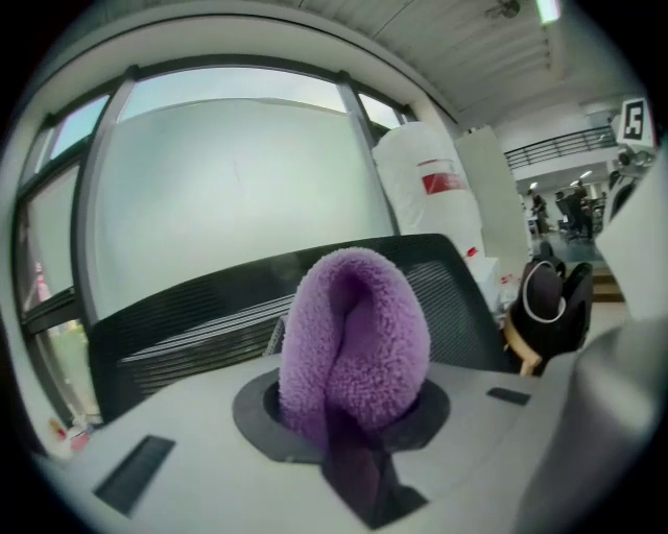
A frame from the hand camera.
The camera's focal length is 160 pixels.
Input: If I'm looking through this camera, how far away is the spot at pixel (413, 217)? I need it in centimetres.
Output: 45.8 centimetres
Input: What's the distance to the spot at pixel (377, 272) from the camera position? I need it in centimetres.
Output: 6.7 centimetres
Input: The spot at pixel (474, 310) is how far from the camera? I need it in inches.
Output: 7.4 inches
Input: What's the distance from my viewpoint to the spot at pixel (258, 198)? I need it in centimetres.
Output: 66.0 centimetres
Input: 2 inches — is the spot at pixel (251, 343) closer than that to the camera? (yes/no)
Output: no
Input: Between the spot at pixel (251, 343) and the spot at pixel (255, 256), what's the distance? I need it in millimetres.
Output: 624 millimetres
